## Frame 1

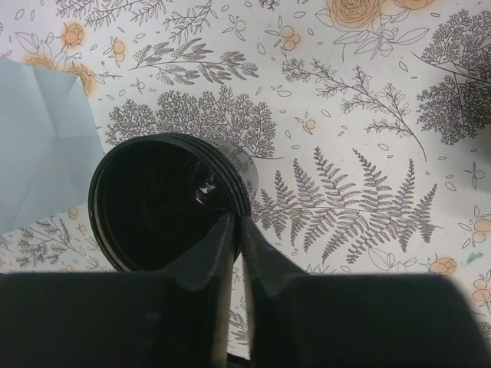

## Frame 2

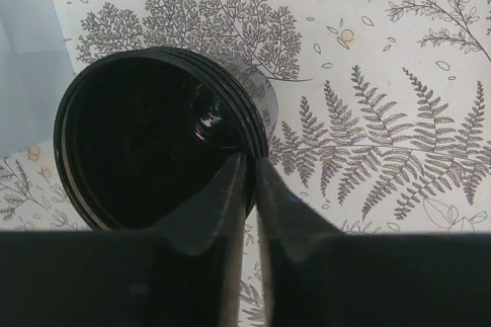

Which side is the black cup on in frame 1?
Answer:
left
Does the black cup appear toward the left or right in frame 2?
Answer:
left
